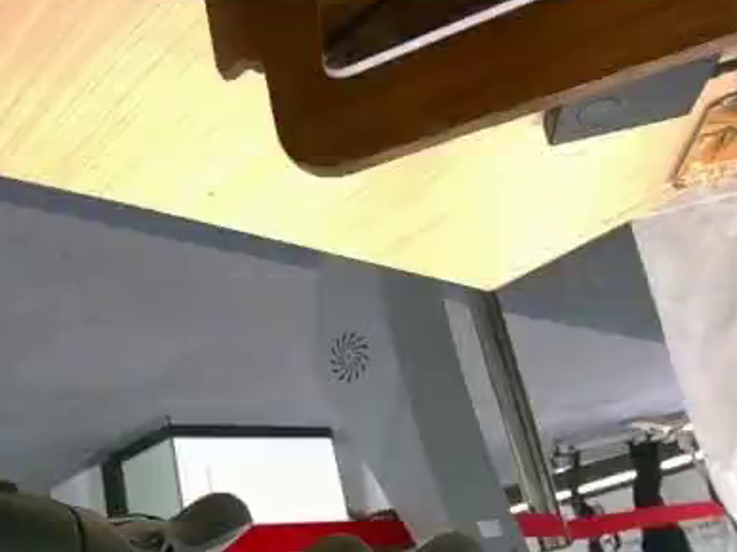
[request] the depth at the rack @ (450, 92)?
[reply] Roughly 0.131 m from the viewpoint.
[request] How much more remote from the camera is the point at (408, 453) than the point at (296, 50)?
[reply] The point at (408, 453) is farther by 1.221 m.
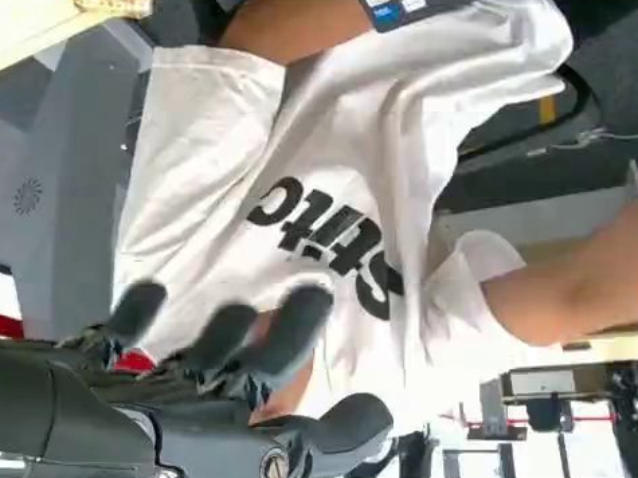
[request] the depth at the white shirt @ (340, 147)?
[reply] Roughly 0.665 m from the viewpoint.
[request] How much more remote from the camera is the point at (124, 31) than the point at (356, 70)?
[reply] The point at (124, 31) is farther by 0.816 m.
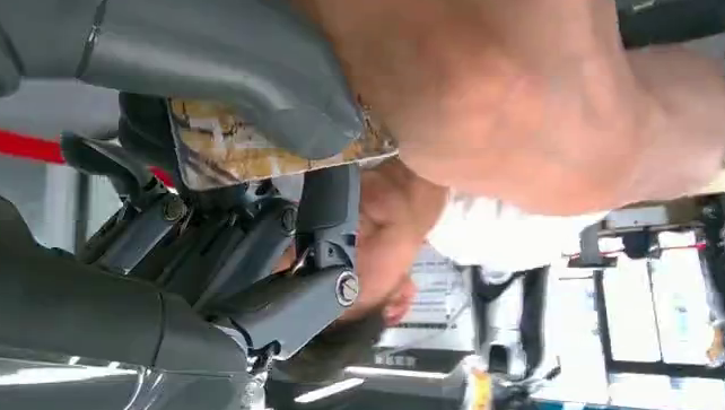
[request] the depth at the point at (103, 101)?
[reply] Roughly 2.791 m from the viewpoint.
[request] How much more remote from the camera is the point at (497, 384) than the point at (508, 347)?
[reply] The point at (497, 384) is farther by 0.261 m.
